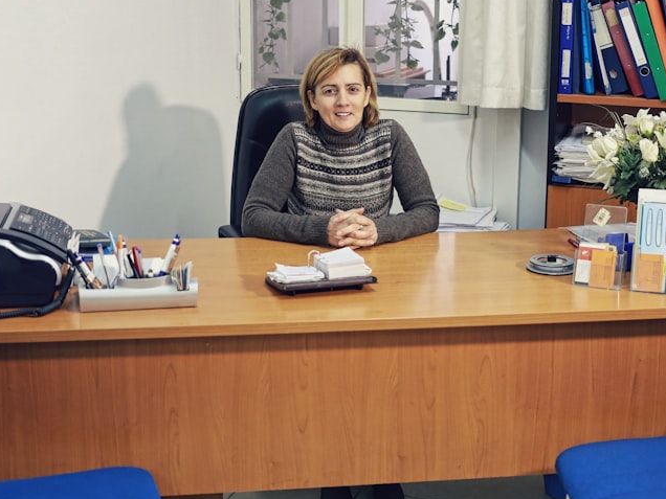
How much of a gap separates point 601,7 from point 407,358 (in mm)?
1864

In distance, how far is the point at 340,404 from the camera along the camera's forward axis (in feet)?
7.50

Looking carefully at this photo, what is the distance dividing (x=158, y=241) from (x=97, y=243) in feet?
1.09

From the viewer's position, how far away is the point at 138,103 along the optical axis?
12.4 ft

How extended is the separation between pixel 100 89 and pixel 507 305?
1.86 m

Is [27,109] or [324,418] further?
[27,109]

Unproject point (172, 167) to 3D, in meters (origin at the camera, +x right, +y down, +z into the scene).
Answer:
(-0.65, -0.33, 4.09)

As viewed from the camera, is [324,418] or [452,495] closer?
[324,418]

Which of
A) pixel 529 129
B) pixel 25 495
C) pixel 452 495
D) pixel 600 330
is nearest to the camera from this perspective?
pixel 25 495

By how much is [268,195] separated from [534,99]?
1.35 m

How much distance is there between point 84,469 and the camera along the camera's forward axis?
223 cm

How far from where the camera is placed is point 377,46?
429cm

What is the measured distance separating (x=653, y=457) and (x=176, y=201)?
2.50 m

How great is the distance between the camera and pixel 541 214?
4124mm

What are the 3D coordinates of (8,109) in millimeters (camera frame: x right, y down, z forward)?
(-981, -425, 3039)

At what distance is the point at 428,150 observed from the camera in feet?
14.0

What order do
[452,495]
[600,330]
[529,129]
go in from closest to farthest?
[600,330] < [452,495] < [529,129]

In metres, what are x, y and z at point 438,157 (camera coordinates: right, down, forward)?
(0.45, -0.39, 4.24)

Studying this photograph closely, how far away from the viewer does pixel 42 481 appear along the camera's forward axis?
2.02 meters

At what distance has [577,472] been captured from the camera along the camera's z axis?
82.1 inches

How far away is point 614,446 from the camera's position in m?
2.18

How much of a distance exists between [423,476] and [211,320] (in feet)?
2.08

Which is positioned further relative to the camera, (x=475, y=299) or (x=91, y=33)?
(x=91, y=33)
